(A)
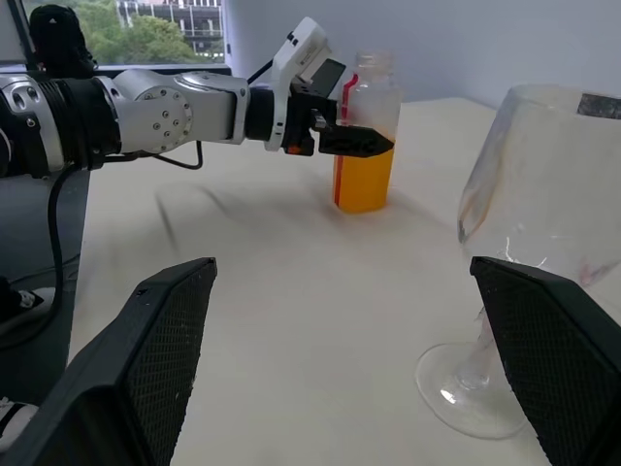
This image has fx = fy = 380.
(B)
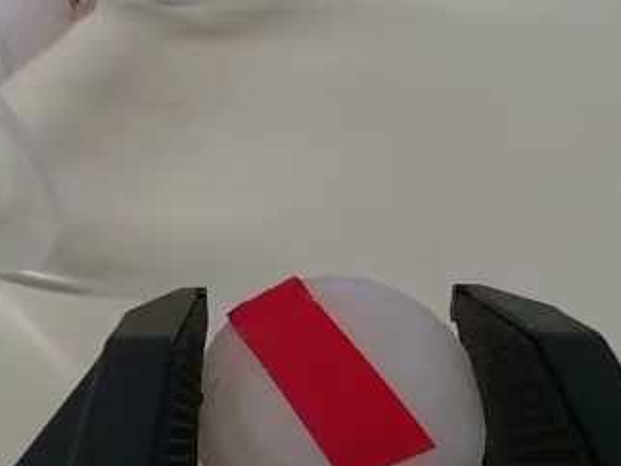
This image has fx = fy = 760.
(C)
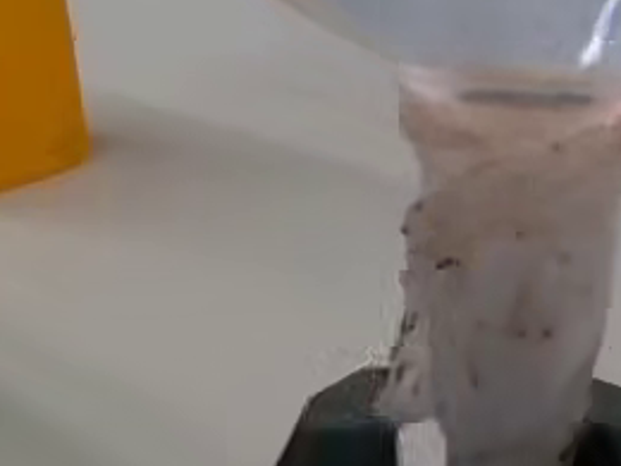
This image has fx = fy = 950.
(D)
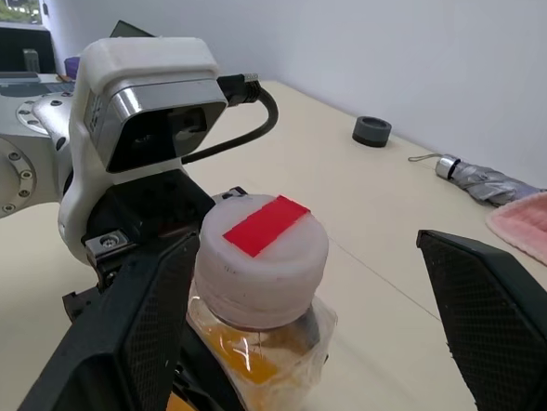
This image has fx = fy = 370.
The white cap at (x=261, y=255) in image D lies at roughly 11.4 cm from the camera.
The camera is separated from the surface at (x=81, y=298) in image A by 30.2 cm.
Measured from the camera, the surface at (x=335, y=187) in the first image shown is 42.9 cm away.
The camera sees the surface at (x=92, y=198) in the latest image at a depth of 16.0 cm.
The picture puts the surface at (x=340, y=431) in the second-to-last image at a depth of 7.5 cm.
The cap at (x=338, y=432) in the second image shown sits 8.0 cm from the camera.
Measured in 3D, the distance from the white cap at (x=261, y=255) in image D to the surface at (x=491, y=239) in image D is 44.6 cm.
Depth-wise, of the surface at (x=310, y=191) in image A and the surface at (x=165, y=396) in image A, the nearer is the surface at (x=165, y=396) in image A.
